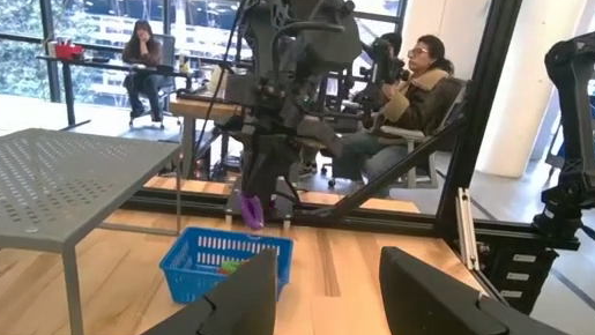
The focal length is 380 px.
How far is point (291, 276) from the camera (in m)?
0.551
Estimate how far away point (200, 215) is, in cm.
70.1
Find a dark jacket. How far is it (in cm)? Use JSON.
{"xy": [151, 58], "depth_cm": 358.3}
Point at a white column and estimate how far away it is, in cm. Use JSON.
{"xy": [552, 8], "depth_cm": 350.8}
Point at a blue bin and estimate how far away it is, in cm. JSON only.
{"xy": [206, 246], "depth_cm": 53.7}
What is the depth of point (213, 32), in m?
3.626
